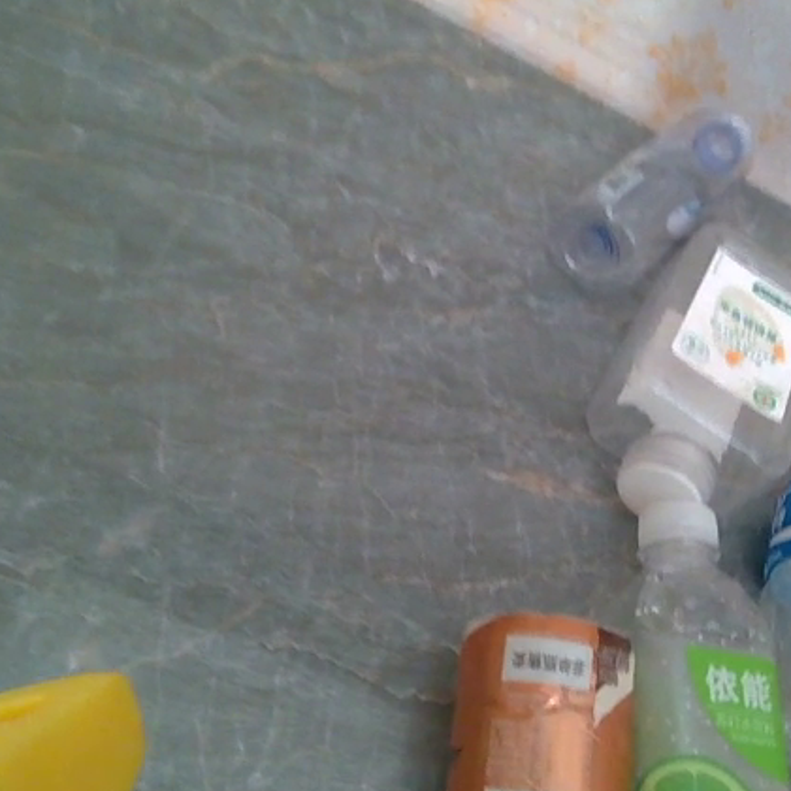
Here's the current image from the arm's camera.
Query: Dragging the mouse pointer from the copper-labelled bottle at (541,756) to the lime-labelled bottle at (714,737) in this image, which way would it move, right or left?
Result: Right.
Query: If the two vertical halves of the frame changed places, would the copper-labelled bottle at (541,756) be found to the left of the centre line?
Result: Yes.
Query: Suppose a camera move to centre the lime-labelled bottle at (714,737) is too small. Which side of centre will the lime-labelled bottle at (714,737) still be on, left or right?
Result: Right.
